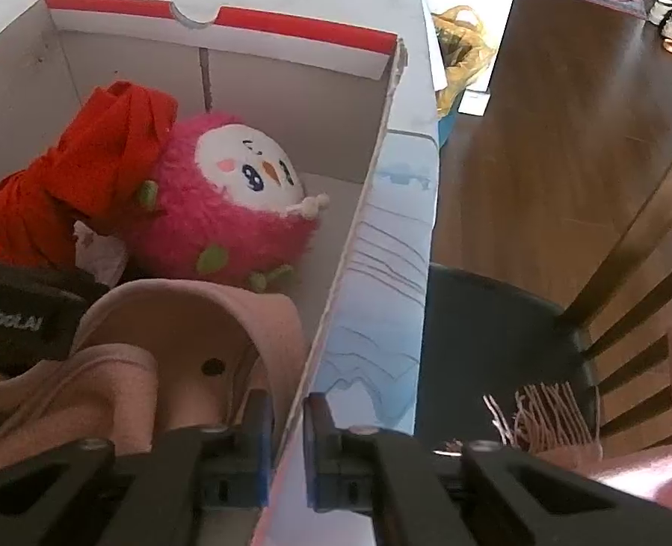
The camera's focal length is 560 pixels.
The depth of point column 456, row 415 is 59.5 centimetres.
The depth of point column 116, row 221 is 22.7 centimetres.
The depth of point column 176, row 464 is 8.1 centimetres.
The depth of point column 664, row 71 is 186.2 centimetres.
